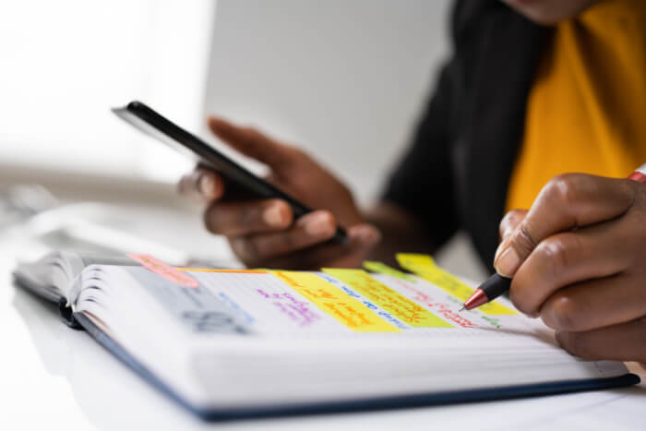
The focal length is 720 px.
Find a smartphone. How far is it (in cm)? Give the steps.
Pixel: (211, 160)
Edge pixels: (113, 108), (346, 241)
Size in the image = sqrt((346 - 113)**2 + (241 - 108)**2) = 268 px
True size ~ 13.8 cm
Depth = focal length * true size / size in the image = 720 * 13.8 / 268 = 37.1 cm
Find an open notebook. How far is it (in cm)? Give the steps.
Pixel: (309, 335)
Edge pixels: (18, 280), (637, 381)
Size in the image = sqrt((637 - 18)**2 + (381 - 280)**2) = 627 px
True size ~ 23.9 cm
Depth = focal length * true size / size in the image = 720 * 23.9 / 627 = 27.4 cm
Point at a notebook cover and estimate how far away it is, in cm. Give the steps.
Pixel: (355, 405)
Edge pixels: (78, 322), (637, 382)
Size in the image = sqrt((637 - 78)**2 + (382 - 322)**2) = 562 px
True size ~ 21.1 cm
Depth = focal length * true size / size in the image = 720 * 21.1 / 562 = 27.0 cm
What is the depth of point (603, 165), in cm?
50.6
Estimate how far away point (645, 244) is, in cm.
29.8
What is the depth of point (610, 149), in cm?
50.0
